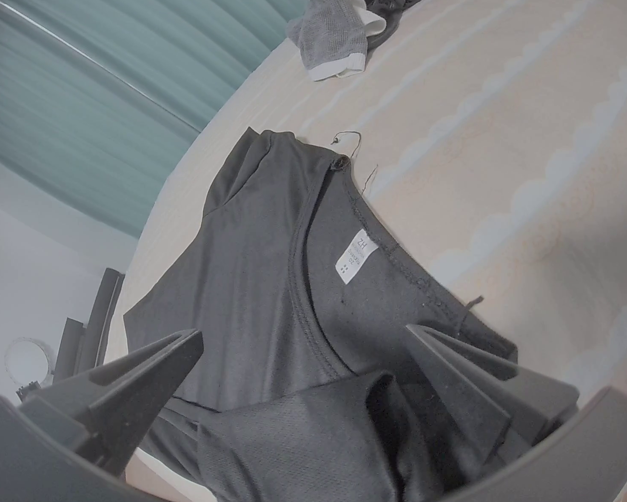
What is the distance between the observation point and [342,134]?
0.20 m

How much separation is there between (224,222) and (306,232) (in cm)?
15.8

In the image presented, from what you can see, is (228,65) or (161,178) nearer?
(228,65)

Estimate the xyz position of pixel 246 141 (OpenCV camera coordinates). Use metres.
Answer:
(-0.107, -0.174, 0.314)

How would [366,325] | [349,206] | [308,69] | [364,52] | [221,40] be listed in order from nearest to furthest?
[366,325] < [349,206] < [364,52] < [308,69] < [221,40]

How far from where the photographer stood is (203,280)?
25.9cm

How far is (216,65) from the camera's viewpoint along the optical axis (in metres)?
1.04

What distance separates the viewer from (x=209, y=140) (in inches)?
26.71

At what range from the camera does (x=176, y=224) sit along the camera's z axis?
0.49 m

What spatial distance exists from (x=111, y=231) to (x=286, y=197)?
2.73 meters

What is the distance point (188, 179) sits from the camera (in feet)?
2.05

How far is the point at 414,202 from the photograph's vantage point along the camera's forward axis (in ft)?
0.42

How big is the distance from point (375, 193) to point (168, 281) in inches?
14.83

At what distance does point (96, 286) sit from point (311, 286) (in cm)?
255.5

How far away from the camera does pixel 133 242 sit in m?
2.04

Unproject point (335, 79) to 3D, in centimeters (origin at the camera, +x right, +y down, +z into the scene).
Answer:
(3.5, -23.4, 25.0)

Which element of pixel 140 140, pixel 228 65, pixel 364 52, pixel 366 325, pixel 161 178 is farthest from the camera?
pixel 161 178

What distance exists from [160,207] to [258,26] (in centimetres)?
124.9

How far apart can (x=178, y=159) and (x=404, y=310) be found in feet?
6.55

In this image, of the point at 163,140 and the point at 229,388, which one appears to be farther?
the point at 163,140

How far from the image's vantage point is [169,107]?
117.3 cm

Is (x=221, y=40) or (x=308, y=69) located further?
(x=221, y=40)

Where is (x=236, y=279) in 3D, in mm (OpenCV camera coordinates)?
(-78, 30, 216)
